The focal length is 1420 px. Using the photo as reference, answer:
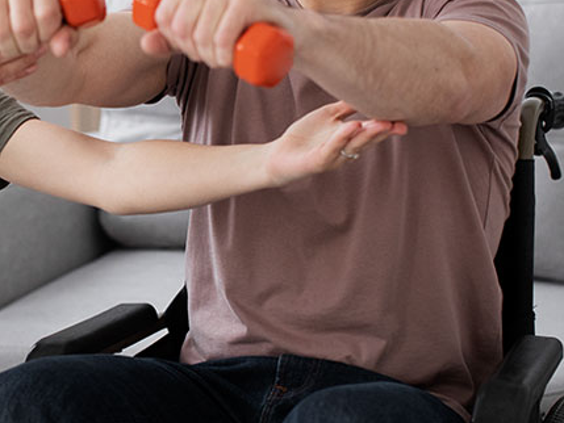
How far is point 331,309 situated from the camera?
1498mm

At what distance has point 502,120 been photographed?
1517mm

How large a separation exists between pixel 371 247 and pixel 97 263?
4.20 ft

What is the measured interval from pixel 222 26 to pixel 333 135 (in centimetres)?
22

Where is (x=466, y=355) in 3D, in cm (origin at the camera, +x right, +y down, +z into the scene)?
(19, 15, 155)

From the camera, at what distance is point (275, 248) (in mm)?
1524

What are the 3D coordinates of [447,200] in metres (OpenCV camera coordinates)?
(0.17, -0.01, 1.51)

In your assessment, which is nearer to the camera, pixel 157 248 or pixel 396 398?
pixel 396 398

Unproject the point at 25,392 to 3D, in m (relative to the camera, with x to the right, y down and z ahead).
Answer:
(-0.25, 0.17, 1.35)

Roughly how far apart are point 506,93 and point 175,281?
1156 mm

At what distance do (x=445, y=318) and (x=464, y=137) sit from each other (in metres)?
0.19

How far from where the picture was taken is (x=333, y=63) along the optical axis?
1.25m

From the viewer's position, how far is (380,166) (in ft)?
4.91

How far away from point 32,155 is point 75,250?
1206 mm

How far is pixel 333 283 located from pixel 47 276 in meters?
1.15

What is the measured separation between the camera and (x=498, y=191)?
61.8 inches

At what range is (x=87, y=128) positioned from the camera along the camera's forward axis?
3442 millimetres

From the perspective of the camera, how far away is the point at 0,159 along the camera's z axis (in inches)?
58.5

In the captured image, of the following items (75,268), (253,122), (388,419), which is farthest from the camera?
(75,268)

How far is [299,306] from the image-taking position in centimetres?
151

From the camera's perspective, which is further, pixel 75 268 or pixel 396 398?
pixel 75 268

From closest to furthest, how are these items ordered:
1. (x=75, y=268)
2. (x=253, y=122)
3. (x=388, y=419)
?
(x=388, y=419) < (x=253, y=122) < (x=75, y=268)

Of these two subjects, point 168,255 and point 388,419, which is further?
point 168,255
